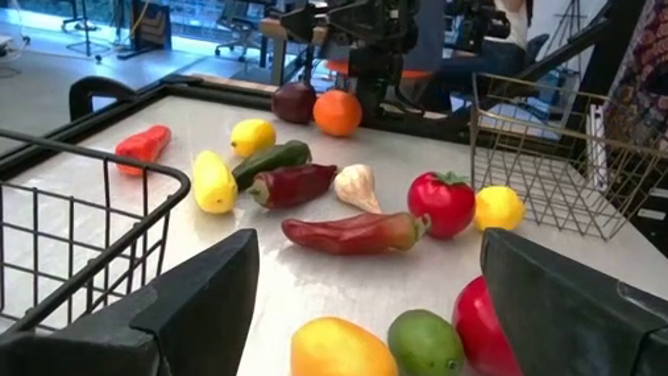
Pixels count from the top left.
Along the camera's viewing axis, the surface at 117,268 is 13.6 in out.
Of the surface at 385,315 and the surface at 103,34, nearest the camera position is the surface at 385,315.
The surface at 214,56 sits 166.6 in from the camera.
